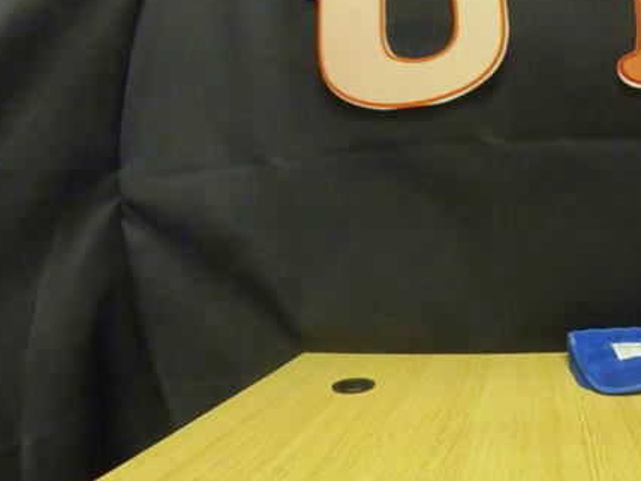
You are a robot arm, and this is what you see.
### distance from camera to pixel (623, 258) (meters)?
0.528 m.

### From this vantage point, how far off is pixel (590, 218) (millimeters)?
543 mm.

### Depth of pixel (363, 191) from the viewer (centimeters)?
66.7 cm.

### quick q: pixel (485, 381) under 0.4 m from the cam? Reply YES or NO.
NO.

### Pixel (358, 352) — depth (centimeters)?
71.7 cm.

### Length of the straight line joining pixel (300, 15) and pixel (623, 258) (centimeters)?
60.8 cm.

